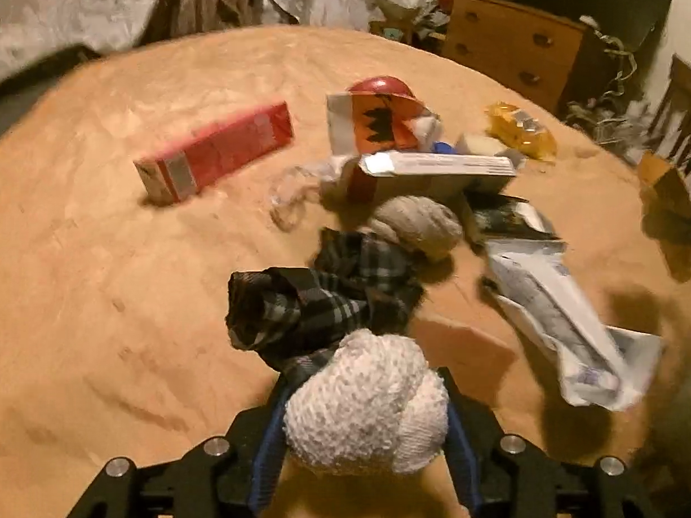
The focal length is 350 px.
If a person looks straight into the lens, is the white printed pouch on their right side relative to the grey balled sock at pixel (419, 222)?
no
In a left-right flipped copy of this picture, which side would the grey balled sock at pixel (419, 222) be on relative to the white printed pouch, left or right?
right
